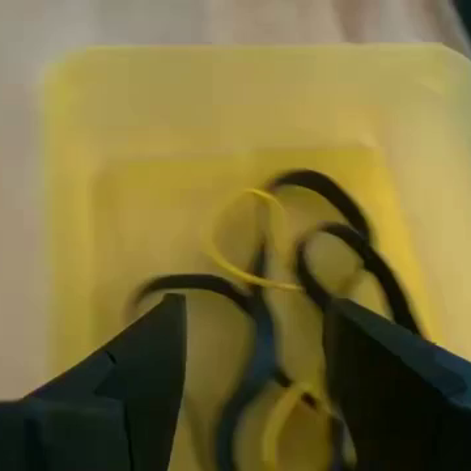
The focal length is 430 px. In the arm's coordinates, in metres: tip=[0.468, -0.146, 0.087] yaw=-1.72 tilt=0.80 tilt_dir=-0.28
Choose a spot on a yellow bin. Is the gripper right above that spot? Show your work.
Yellow bin: at (181, 122)
Spot straight below the gripper: (220, 360)
Error right in the picture ≈ -0.023 m
Error up in the picture ≈ 0.102 m
Picture right, in the arm's axes = (cos(yaw), sin(yaw)) = (cos(-1.72), sin(-1.72)) = (-0.149, -0.989)
Picture up, in the arm's axes = (-sin(yaw), cos(yaw)) = (0.989, -0.149)
Move = error right · picture right + error up · picture up = -0.023 · (-0.149, -0.989) + 0.102 · (0.989, -0.149) = (0.104, 0.008) m
Goal = tip + move = (0.468, -0.146) + (0.104, 0.008) = (0.572, -0.138) m
Length of the move = √(0.104² + 0.008²) = 0.104 m
Lined up (within 0.02 m)? 0.104 ≥ 0.02, so no
